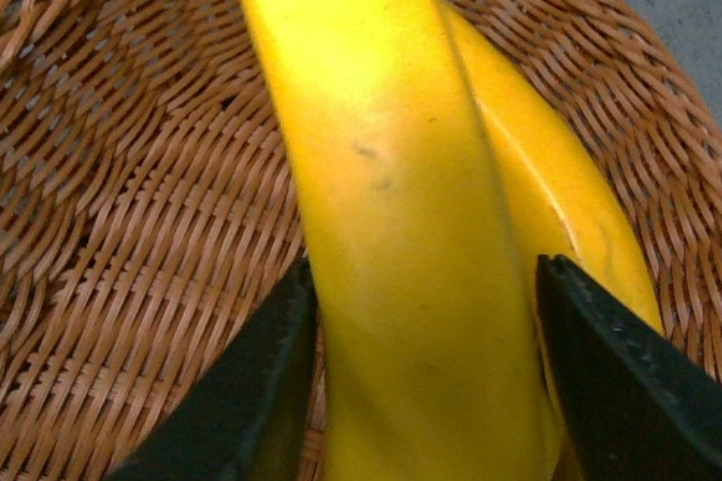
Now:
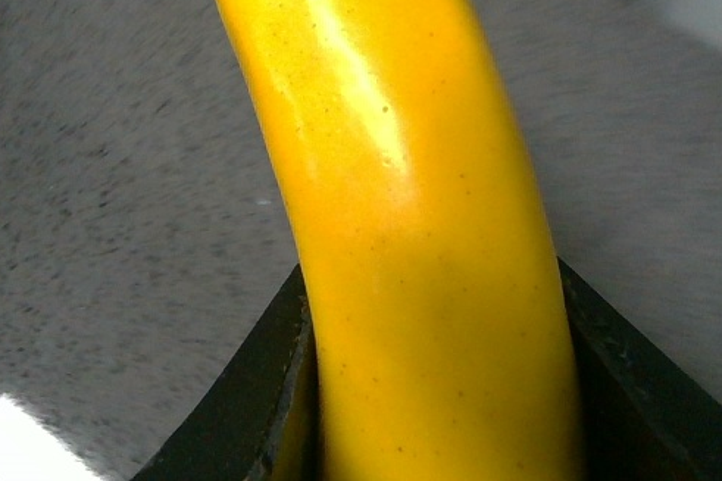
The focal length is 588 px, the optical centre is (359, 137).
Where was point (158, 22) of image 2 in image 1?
out of view
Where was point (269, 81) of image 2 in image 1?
moved
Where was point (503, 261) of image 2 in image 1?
moved
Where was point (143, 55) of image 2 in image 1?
out of view
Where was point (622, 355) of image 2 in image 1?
on the gripper
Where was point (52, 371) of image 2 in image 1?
out of view
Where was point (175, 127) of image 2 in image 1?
out of view
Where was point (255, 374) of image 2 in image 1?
on the gripper
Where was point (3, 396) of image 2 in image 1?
out of view
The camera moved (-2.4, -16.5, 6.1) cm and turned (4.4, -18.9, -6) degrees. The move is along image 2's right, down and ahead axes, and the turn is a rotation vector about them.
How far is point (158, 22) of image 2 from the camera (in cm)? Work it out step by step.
Same point in image 1: out of view, so can't triangulate
Depth by eye ≈ 29.8 cm
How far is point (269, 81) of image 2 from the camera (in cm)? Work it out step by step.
Same point in image 1: it moved, so can't triangulate
Depth by eye ≈ 7.7 cm
